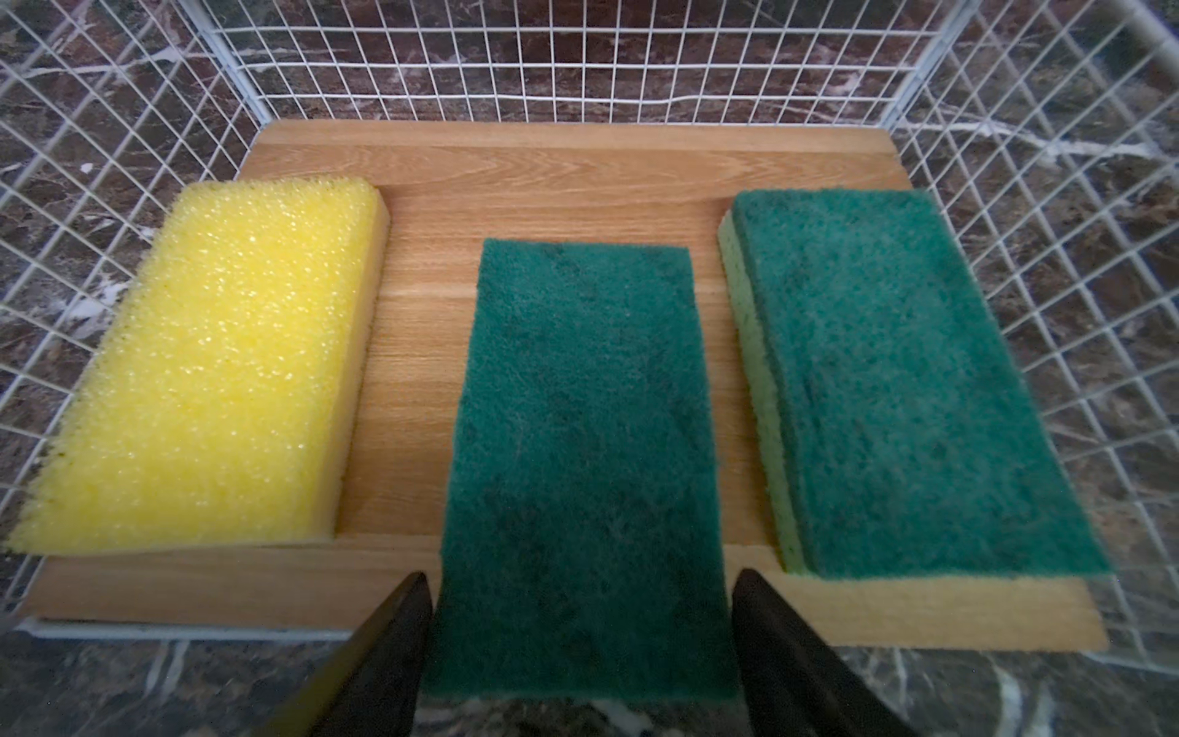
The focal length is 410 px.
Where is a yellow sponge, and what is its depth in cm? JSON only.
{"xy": [198, 451], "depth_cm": 10.9}
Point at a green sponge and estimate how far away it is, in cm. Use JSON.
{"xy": [583, 605], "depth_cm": 9.3}
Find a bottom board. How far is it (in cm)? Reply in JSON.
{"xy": [473, 182], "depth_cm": 17.8}
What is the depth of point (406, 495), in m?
0.124
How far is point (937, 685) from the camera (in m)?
0.115
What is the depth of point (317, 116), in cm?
20.1
